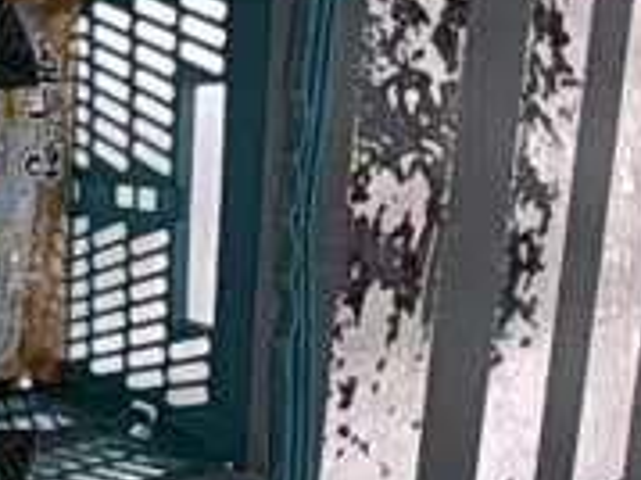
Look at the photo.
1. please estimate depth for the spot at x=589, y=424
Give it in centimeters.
291.8 centimeters or so.
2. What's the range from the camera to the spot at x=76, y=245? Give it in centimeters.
Maybe 33.0 centimeters.
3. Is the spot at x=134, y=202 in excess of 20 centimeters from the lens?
yes
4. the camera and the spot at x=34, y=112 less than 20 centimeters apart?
no
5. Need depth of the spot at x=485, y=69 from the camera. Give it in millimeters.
About 2069 millimeters.
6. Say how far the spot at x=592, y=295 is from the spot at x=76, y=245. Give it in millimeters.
2689 millimeters or so.
